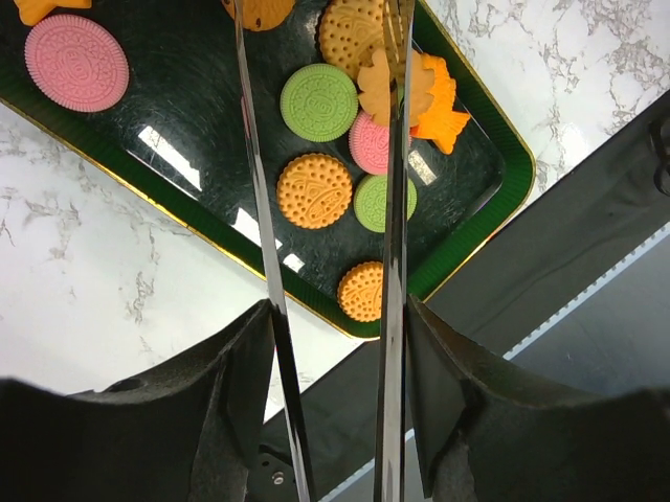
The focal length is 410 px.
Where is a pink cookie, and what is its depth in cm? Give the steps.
Location: (75, 62)
Edge pixels: (57, 103), (96, 24)
Size in the image = sqrt((96 - 57)^2 + (103 - 24)^2) = 88 px
Real size ≈ 4.4 cm
Depth = focal length * real size / size in the image = 410 * 4.4 / 88 = 20.5 cm
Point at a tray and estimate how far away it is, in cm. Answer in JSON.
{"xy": [171, 141], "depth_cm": 23.6}
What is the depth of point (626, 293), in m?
0.39
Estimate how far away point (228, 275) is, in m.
0.28
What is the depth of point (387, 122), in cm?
23.5
